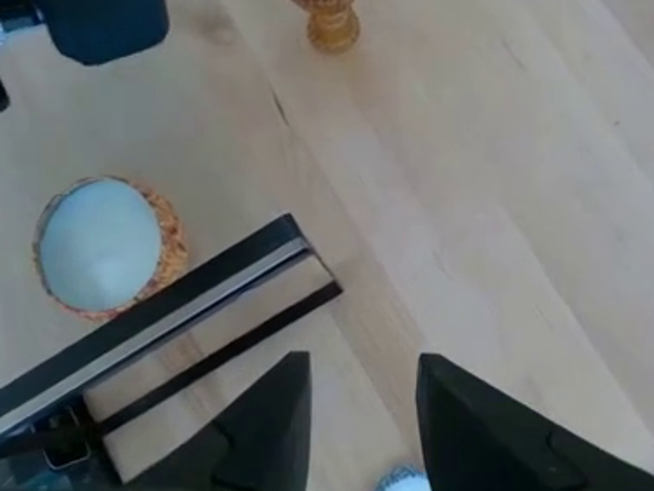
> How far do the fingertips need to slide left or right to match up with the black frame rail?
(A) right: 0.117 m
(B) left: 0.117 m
B
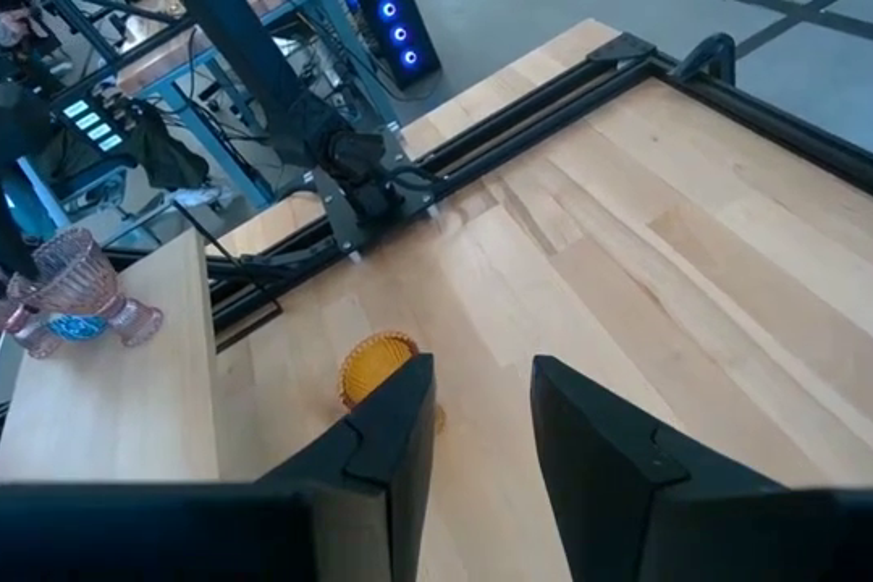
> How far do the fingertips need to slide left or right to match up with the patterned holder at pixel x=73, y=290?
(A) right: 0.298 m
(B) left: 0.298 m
B
